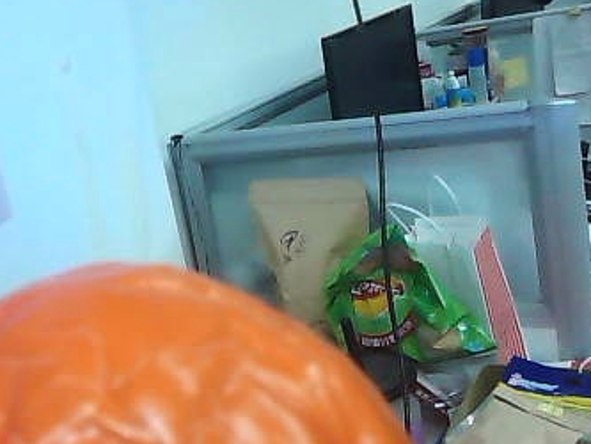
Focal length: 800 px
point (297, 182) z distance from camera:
1190mm
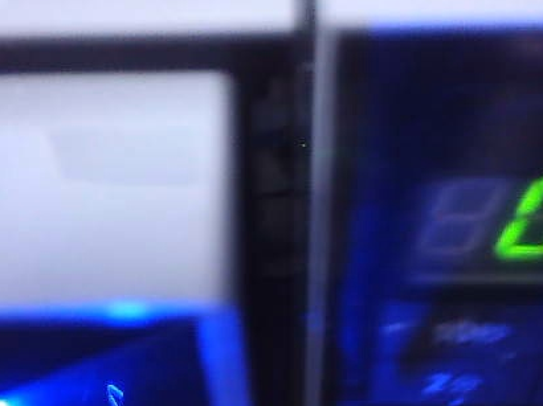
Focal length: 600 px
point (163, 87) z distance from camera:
63mm
